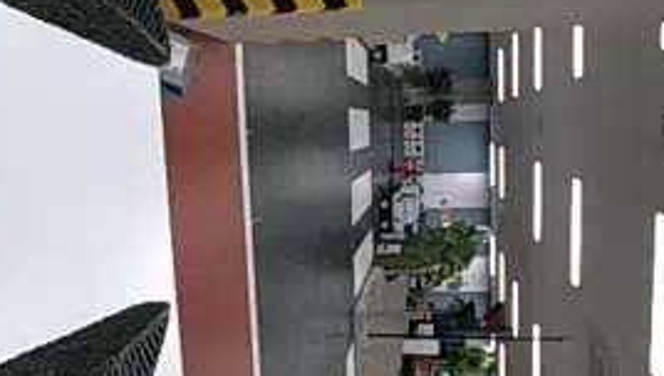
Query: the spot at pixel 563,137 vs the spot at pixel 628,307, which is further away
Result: I'd go with the spot at pixel 563,137.
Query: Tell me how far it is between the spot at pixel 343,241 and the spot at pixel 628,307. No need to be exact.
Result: Looks like 3.0 meters.
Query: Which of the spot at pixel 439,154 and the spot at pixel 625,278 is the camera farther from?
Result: I think the spot at pixel 439,154.
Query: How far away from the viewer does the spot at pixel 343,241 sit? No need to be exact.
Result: It's roughly 6.2 meters from the lens.
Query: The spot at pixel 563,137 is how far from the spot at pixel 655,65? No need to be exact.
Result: approx 2.9 meters
